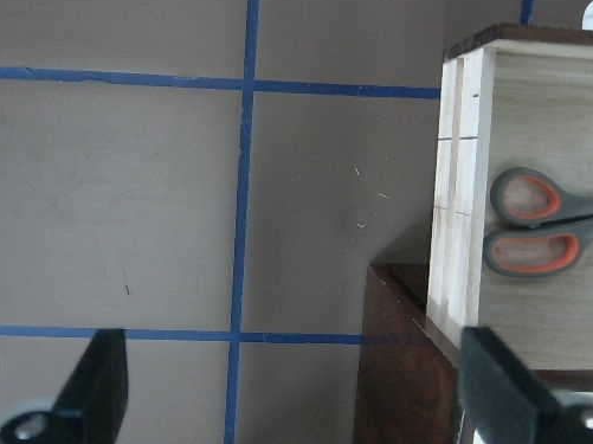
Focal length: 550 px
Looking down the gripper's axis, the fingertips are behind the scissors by 23 cm.
